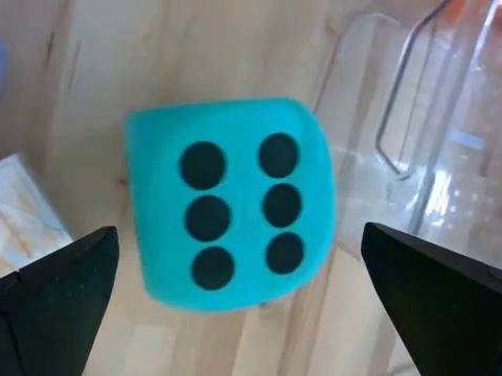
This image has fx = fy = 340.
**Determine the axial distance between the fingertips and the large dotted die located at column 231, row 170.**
20 millimeters ahead.

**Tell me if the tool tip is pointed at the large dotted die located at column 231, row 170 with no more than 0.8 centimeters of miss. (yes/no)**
No

